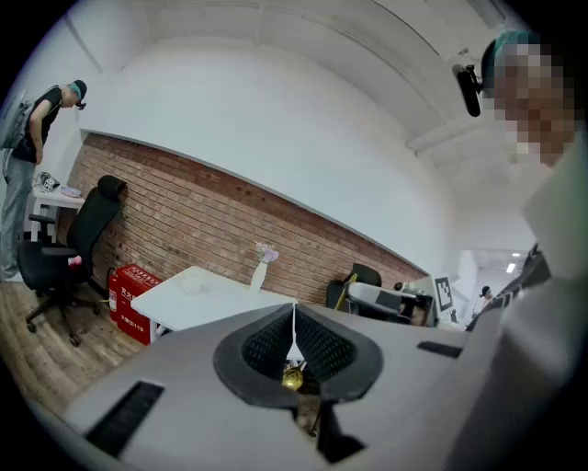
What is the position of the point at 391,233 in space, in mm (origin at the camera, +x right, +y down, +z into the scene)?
(934, -20, 1168)

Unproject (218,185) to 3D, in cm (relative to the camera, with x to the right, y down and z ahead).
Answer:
(-55.2, -36.3, 90.5)

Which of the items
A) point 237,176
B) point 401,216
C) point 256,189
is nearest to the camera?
point 237,176

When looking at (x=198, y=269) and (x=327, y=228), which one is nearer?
(x=198, y=269)

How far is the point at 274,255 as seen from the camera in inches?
34.03

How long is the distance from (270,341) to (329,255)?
1.12 metres

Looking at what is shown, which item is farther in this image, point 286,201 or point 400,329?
point 286,201

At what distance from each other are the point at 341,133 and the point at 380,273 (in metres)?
1.43

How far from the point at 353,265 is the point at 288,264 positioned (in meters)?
0.51

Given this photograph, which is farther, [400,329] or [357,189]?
[357,189]

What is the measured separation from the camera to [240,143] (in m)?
0.80

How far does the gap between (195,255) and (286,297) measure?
0.74 m

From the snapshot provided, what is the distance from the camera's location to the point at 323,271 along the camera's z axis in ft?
3.72

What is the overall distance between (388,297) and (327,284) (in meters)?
1.06

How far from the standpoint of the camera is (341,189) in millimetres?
1004

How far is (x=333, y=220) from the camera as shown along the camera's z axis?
1.02 metres

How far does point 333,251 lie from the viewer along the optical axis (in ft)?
3.79

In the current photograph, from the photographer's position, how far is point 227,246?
92.9cm

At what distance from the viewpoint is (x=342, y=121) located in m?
1.01

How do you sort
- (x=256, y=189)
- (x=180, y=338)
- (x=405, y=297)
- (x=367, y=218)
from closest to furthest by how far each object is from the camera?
(x=180, y=338) < (x=405, y=297) < (x=256, y=189) < (x=367, y=218)

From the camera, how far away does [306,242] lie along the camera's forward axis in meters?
1.09

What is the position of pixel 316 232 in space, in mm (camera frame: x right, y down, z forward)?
(181, -24, 1110)

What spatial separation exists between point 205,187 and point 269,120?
67.9 cm
